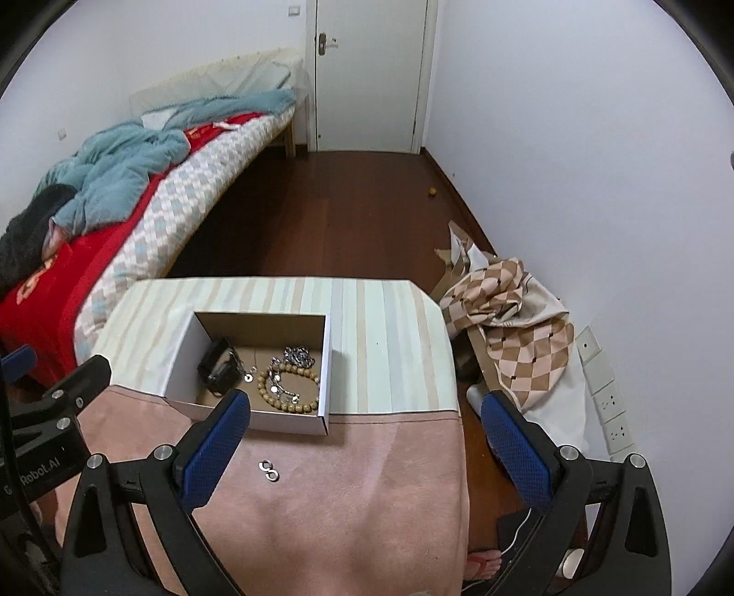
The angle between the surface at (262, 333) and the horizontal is 87°.
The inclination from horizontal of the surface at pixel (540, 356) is 41°.
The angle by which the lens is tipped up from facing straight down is 42°.
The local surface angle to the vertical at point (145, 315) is 90°.
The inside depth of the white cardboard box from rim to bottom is 2.7 inches.
